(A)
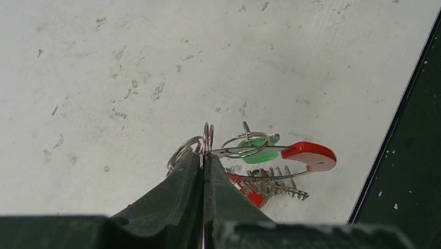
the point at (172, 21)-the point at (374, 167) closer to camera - the point at (374, 167)
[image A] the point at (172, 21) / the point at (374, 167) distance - 26.1 centimetres
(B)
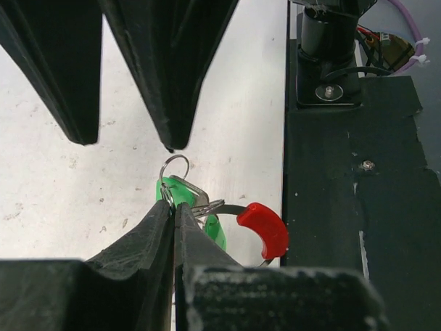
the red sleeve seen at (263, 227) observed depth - 18.6 centimetres
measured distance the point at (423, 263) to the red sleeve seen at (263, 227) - 16.5 centimetres
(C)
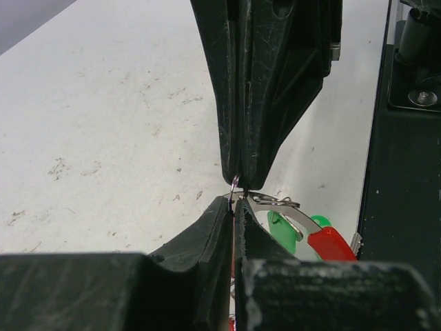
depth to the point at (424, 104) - 32.0 centimetres
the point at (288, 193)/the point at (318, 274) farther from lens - the point at (288, 193)
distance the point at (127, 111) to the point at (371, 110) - 31.9 centimetres
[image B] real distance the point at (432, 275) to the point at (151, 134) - 31.0 centimetres
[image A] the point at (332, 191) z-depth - 28.7 centimetres
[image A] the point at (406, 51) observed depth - 29.7 centimetres
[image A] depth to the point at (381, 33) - 30.8 centimetres
